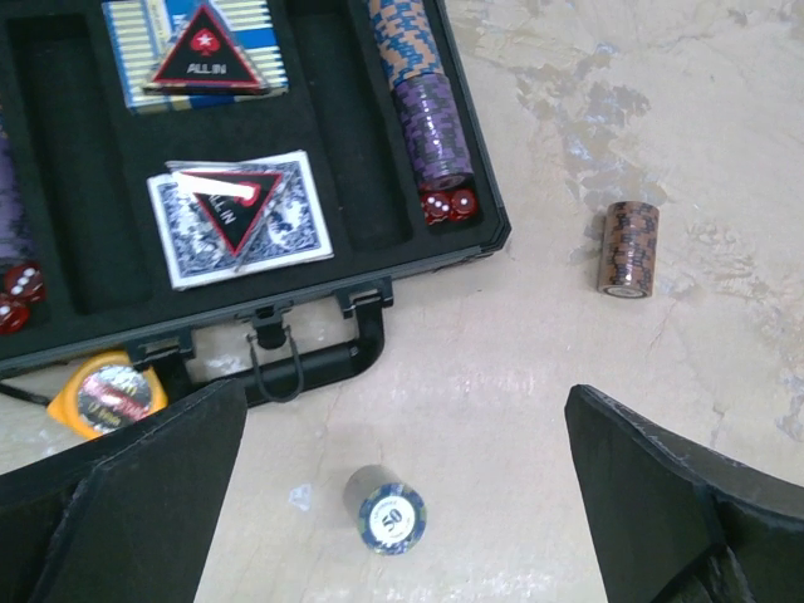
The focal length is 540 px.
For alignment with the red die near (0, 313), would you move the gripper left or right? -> left
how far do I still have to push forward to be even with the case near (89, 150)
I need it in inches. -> 7.8
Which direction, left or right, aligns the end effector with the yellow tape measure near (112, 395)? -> left
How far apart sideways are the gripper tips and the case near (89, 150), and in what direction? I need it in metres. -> 0.194 to the left
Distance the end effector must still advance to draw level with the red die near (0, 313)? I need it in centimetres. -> 10.6
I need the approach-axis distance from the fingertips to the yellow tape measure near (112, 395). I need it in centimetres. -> 9.2
